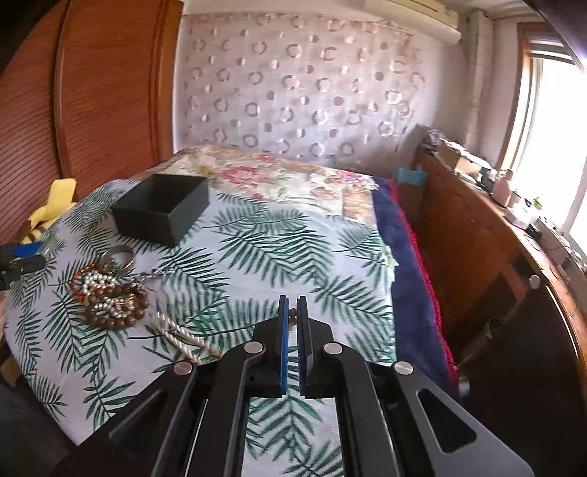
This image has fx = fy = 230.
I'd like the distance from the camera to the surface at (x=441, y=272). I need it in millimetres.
around 1247 millimetres
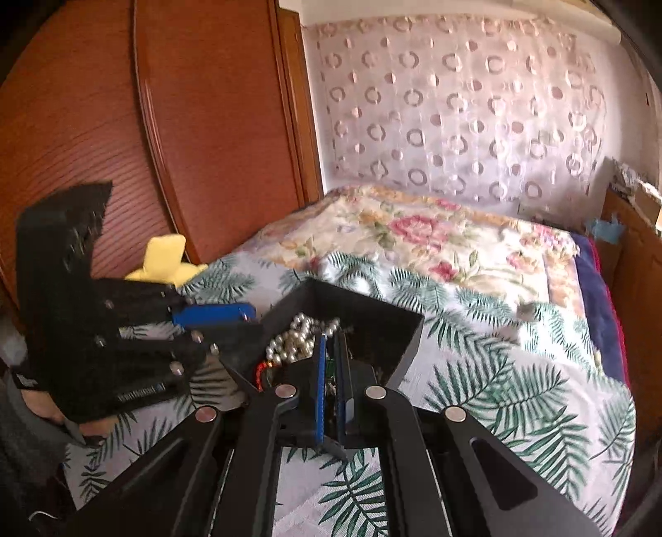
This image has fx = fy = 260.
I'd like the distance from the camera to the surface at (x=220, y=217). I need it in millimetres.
around 969 millimetres
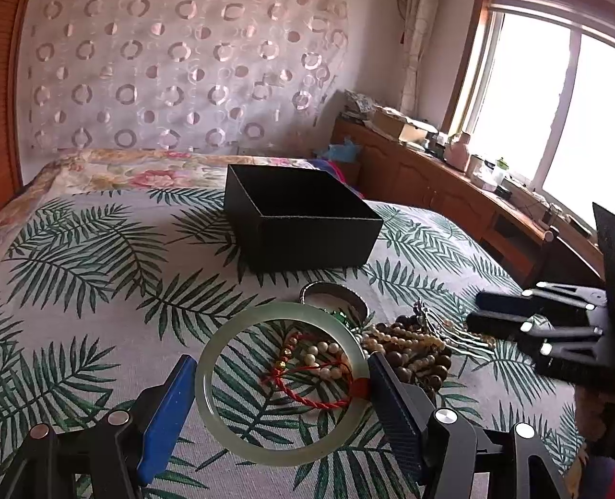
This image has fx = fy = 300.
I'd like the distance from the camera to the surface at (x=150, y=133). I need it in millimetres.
around 1739 millimetres
